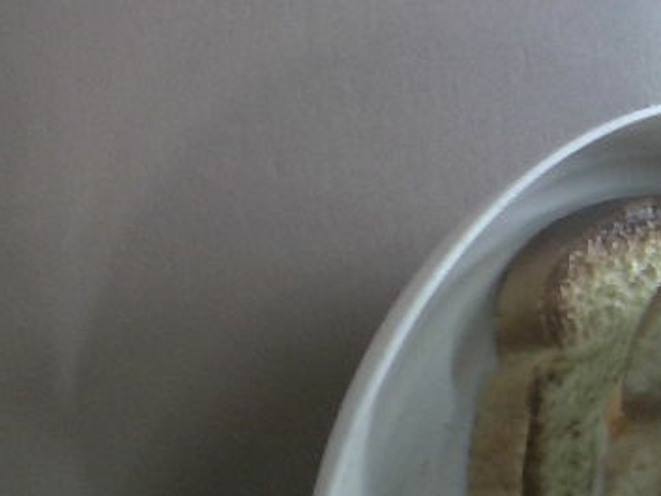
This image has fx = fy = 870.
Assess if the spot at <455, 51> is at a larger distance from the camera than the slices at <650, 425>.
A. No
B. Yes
B
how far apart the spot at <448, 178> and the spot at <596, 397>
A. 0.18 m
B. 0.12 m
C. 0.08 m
C
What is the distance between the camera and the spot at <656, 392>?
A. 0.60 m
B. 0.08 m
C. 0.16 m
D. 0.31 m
C
